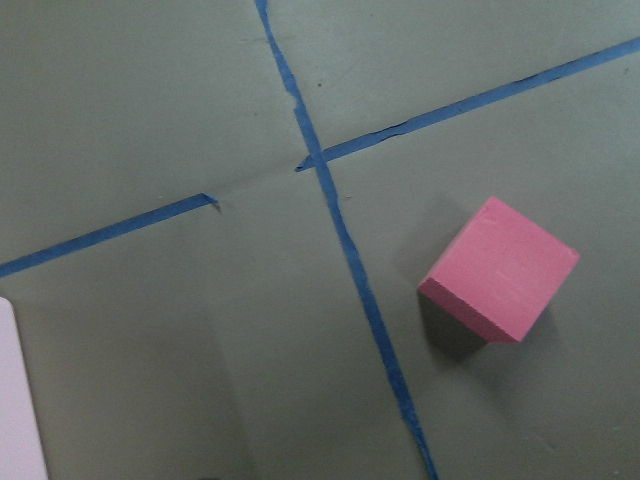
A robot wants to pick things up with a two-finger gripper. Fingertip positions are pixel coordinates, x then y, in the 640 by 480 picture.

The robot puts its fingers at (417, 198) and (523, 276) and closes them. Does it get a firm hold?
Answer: No

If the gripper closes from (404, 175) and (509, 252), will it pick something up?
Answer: No

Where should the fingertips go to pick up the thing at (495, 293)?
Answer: [[435, 235], [546, 314]]

